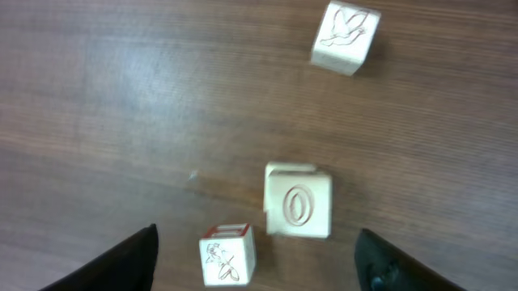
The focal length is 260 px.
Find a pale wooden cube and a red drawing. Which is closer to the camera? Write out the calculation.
Pale wooden cube: at (350, 20), depth ≈ 15.3 cm
Red drawing: at (299, 202), depth ≈ 13.2 cm
Comparison: 13.2 < 15.3
Closer to the camera: red drawing
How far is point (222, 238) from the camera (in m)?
0.17
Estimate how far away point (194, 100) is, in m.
0.20
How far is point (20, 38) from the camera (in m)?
0.22
